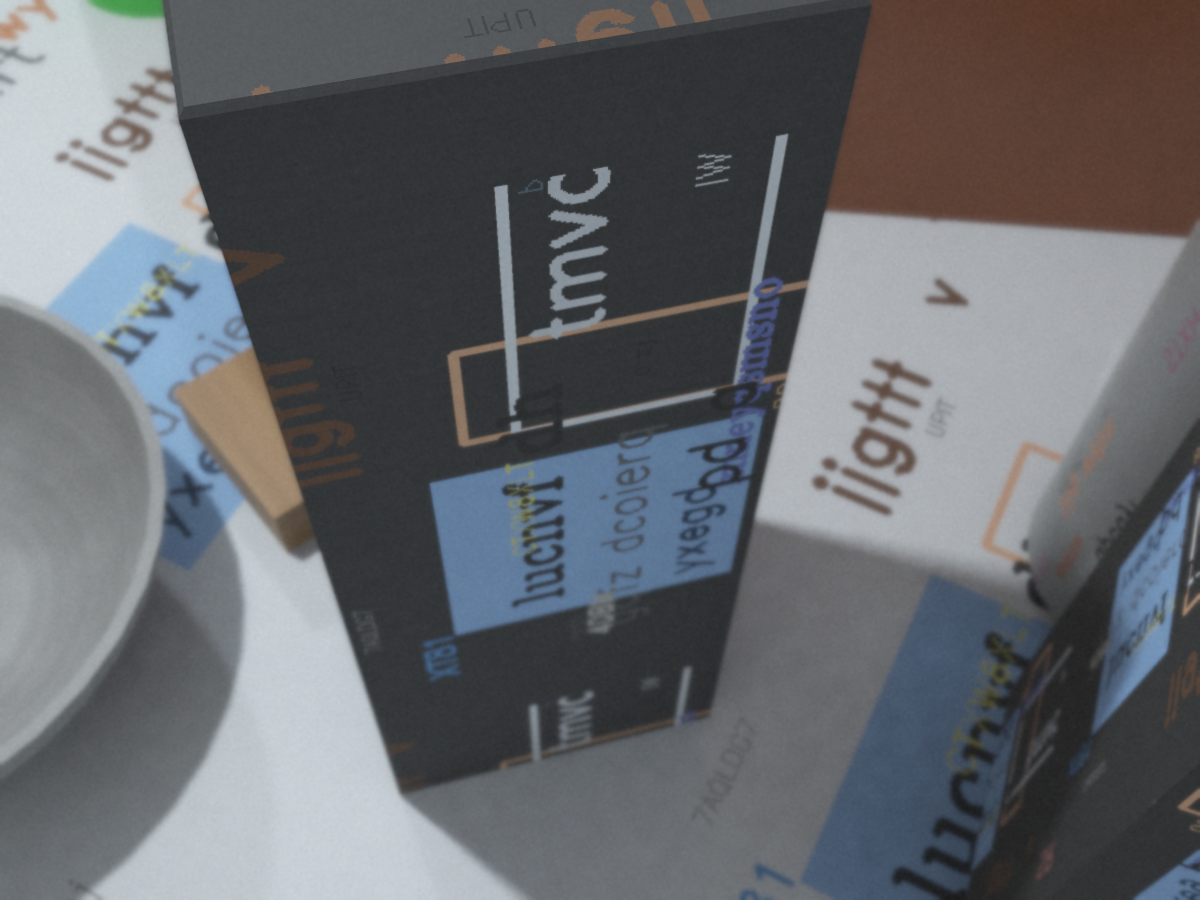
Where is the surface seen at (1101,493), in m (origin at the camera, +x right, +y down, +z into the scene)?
(0.102, 0.009, 0.271)

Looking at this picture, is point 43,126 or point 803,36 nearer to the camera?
point 803,36

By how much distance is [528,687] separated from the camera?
0.25m

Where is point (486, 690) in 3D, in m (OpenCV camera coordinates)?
(-0.021, 0.045, 0.250)

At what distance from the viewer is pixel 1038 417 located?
1.120 ft

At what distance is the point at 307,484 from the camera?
0.18 meters

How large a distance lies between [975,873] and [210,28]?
223 mm

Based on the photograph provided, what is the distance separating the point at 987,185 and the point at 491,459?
0.756 ft

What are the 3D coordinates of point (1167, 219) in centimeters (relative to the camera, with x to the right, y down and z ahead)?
(15.9, -6.5, 37.1)

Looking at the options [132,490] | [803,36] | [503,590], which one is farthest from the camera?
[132,490]

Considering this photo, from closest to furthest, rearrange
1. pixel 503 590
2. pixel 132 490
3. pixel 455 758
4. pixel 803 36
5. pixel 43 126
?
pixel 803 36
pixel 503 590
pixel 455 758
pixel 132 490
pixel 43 126

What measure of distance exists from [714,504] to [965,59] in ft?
0.57

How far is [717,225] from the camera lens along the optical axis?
157 mm

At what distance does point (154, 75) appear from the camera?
406mm

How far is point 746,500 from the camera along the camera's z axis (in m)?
0.21

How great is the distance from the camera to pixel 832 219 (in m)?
0.38

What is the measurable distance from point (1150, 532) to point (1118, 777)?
4.5 centimetres

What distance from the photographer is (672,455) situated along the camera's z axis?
19.7cm

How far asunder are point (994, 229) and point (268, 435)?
0.21 m

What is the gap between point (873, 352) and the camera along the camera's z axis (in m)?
0.35

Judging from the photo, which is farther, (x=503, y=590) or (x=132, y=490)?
(x=132, y=490)

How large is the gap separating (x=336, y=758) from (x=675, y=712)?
0.244 ft
